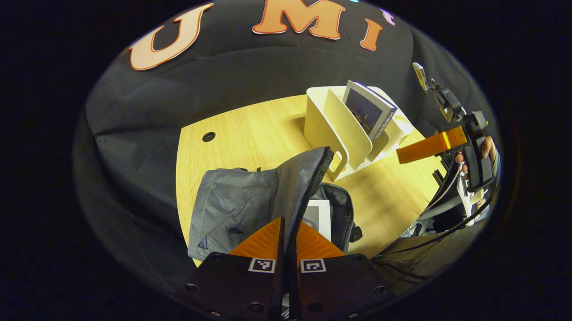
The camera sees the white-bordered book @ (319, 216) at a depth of 33.5 centimeters.
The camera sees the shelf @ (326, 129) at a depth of 33.2 centimeters.
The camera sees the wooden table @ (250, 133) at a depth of 51.6 centimeters.
